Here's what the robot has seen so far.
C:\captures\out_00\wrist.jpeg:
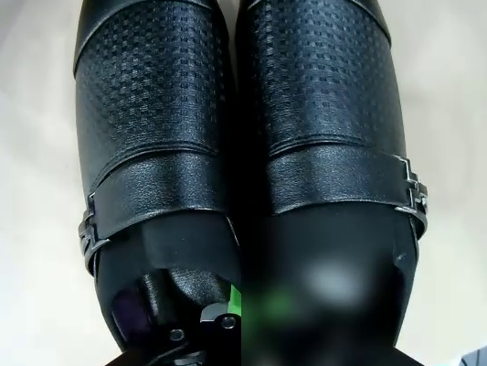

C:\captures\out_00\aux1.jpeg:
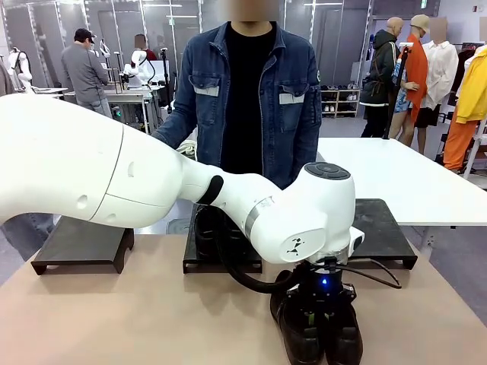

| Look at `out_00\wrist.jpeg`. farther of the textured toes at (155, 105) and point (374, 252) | the textured toes at (155, 105) |
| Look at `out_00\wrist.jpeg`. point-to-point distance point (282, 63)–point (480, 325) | 31.4 centimeters |
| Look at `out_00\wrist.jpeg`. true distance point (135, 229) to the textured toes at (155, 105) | 4.8 centimeters |
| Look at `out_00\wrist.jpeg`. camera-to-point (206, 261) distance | 10.2 centimeters |
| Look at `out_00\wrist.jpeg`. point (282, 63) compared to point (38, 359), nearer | point (282, 63) |
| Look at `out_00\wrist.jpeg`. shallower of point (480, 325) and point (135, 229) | point (135, 229) |
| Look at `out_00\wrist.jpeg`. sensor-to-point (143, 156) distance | 11.6 centimeters |
